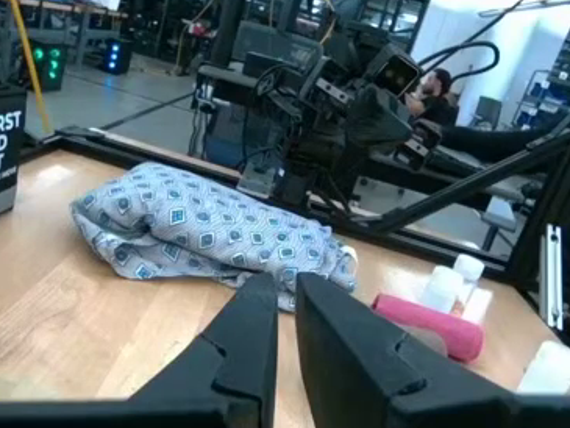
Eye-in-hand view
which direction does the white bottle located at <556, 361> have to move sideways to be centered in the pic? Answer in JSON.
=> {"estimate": "left"}
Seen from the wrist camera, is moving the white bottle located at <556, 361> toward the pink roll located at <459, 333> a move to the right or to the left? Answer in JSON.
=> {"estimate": "left"}
